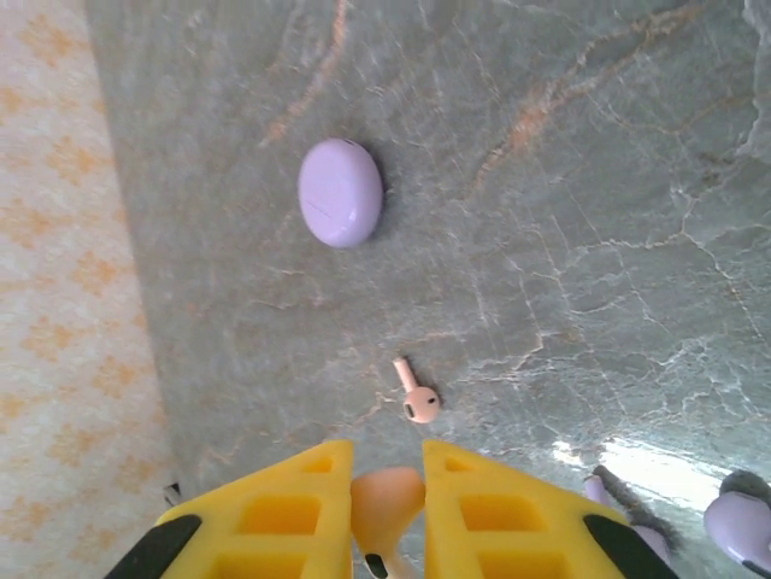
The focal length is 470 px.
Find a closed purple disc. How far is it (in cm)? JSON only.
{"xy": [340, 192], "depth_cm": 20.7}
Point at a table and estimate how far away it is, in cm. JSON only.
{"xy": [578, 241], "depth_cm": 15.1}
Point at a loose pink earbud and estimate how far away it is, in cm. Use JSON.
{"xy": [416, 393], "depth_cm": 20.9}
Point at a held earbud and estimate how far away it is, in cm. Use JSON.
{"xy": [388, 497], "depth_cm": 9.0}
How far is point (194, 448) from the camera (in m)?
0.526
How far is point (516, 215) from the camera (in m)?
0.166
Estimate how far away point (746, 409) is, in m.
0.125
